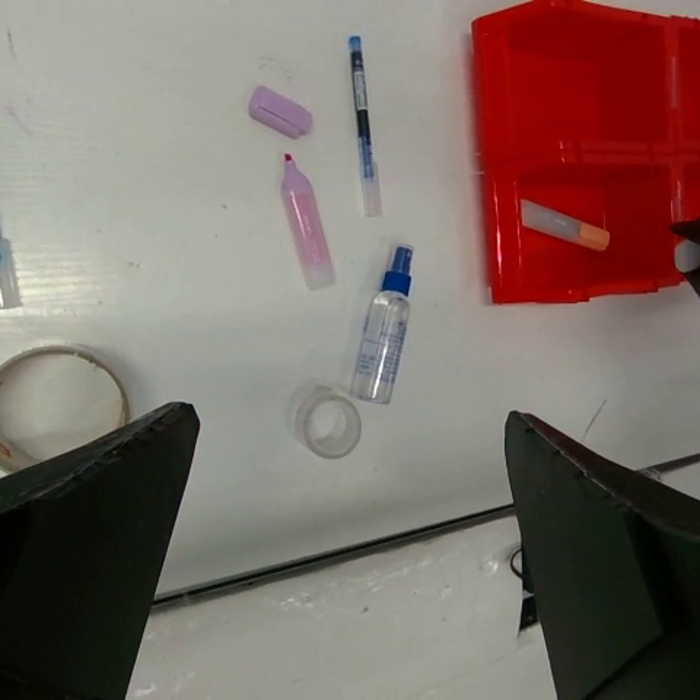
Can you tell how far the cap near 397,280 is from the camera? about 18.3 inches
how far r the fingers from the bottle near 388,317 about 12.6 inches
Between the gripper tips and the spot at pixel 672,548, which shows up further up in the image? the gripper tips
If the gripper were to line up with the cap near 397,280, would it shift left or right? right
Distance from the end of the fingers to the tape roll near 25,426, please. about 12.4 inches
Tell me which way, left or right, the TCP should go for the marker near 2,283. left
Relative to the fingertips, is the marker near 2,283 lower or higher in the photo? higher
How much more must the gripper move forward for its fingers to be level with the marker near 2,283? about 7.1 inches
